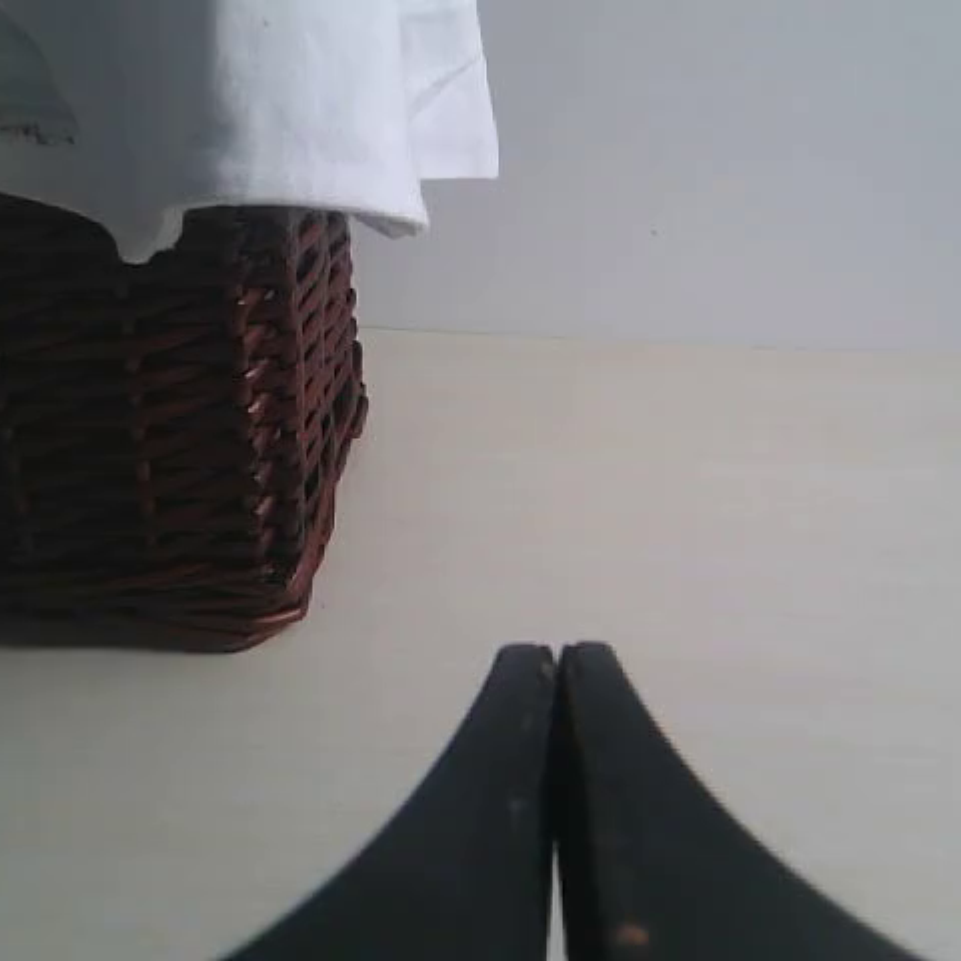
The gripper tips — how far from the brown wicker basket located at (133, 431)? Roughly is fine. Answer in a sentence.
The brown wicker basket sits 0.30 meters from the gripper's fingertips.
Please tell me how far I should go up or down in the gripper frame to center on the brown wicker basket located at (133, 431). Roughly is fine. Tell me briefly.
It's 0.05 meters down in the gripper's frame.
